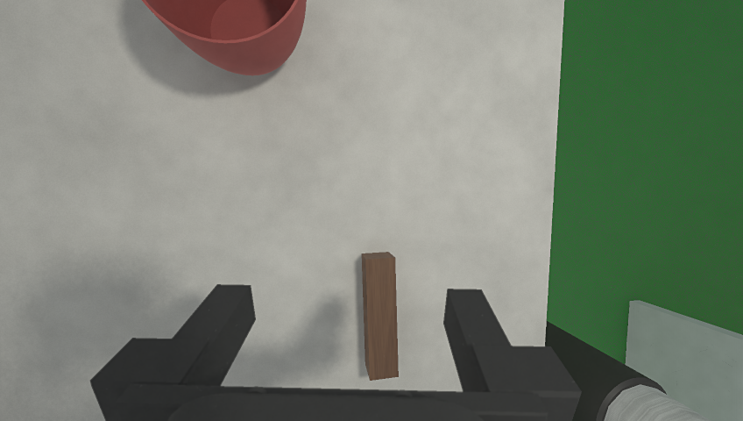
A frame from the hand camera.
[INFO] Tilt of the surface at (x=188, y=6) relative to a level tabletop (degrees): 74
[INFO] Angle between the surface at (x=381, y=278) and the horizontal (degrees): 0
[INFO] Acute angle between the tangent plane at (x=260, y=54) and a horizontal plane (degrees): 88
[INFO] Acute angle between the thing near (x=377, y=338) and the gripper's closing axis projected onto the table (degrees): 87
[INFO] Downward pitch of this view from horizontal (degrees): 80
